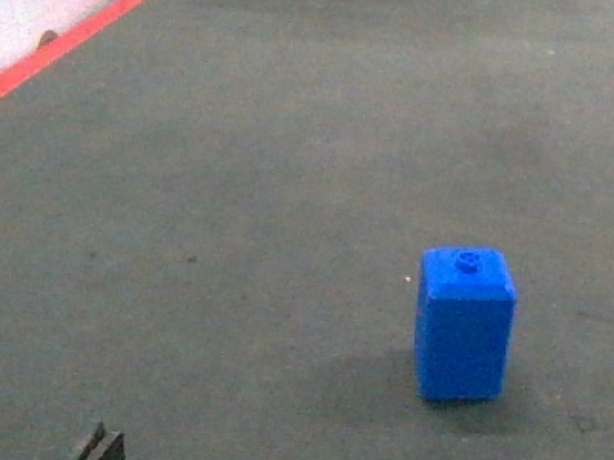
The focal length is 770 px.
Measured across, the blue container at x=466, y=289 comes to 4.9 centimetres.
The object referred to as the blue container at x=466, y=289 is roughly 8.4 centimetres long.
By my estimate, the blue container at x=466, y=289 is 39.0 centimetres from the camera.
